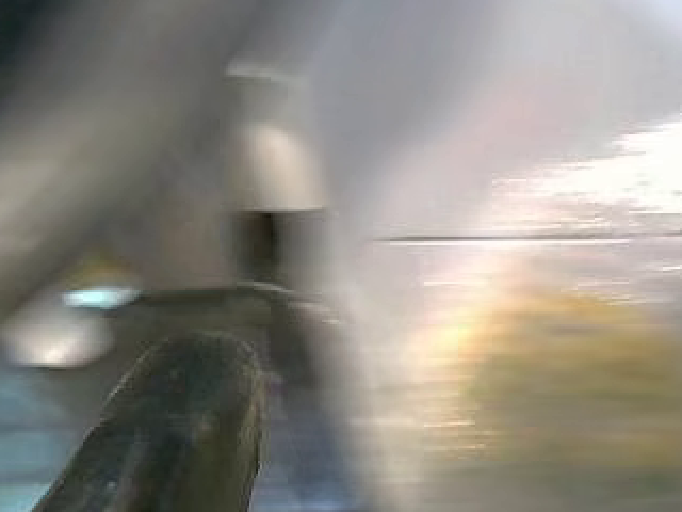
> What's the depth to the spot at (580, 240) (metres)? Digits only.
0.256
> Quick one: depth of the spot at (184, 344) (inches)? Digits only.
3.6
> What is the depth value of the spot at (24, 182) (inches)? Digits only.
5.9
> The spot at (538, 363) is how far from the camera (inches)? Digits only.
10.8
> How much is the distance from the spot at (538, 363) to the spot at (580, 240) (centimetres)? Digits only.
4.5
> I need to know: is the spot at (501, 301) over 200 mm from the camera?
Yes
